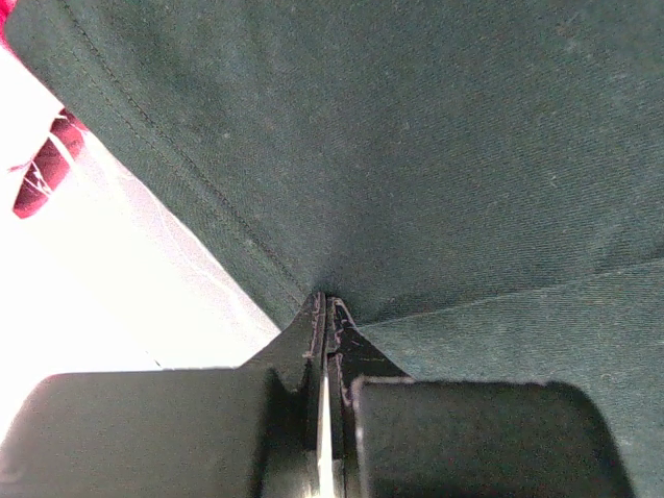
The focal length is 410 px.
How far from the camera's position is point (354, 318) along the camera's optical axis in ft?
0.476

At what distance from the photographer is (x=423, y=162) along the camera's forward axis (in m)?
0.098

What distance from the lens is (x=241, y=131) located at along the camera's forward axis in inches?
4.67

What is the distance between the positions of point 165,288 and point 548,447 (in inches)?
8.46

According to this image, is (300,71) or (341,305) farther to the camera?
(341,305)

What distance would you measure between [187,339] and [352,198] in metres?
0.175

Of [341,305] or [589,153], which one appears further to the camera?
[341,305]

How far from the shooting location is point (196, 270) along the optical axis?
18.9cm

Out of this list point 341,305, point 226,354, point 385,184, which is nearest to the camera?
point 385,184

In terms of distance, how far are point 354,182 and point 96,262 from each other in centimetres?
20.1

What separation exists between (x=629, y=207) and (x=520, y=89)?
33 mm

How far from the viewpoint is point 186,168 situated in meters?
0.138

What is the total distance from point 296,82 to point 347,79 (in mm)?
14

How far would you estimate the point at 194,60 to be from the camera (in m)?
0.111

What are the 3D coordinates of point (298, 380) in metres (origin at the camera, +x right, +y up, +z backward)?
(-0.006, -0.024, -0.073)

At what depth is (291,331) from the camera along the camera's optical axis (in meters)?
0.105

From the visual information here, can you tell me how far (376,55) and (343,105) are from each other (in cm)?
1.5

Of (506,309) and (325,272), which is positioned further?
(325,272)

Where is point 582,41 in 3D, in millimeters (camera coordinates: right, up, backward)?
(44, 36, -70)

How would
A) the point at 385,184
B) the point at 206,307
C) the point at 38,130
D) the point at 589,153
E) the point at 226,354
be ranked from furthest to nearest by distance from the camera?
the point at 226,354, the point at 206,307, the point at 38,130, the point at 385,184, the point at 589,153

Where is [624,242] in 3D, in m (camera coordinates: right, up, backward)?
(0.063, 0.001, -0.087)

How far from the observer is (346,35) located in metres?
0.089

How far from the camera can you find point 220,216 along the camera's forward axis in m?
0.145
